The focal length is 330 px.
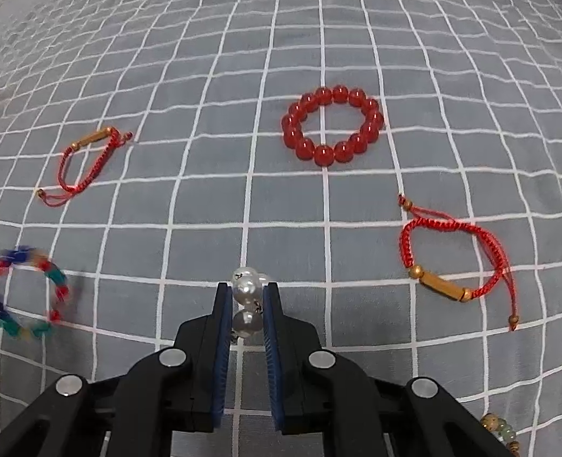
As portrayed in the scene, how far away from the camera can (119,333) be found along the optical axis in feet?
0.60

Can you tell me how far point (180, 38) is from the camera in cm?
29.9

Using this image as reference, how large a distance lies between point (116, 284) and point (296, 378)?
0.16 m

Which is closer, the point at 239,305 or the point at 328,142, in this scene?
the point at 239,305

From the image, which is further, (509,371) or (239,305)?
(509,371)

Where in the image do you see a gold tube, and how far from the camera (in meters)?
(92, 138), 0.247 meters

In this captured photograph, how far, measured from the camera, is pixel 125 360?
0.17 meters

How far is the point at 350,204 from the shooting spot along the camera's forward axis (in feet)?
0.67

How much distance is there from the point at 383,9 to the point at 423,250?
0.28 metres

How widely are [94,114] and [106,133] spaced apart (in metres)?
0.04

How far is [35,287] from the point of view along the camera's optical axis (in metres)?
0.20

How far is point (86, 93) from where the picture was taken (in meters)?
0.28

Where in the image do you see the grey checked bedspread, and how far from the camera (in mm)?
(188,77), 269 mm

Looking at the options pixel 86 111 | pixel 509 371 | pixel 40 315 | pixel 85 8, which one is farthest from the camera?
pixel 85 8

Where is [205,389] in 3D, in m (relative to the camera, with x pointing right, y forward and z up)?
(-0.016, 0.066, -0.036)

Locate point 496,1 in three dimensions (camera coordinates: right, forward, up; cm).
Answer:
(30.6, 30.4, 29.9)

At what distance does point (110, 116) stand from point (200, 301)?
19.2 cm

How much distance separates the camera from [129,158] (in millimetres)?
233

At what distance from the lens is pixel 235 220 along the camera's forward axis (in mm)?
204

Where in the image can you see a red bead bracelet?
(332,126)
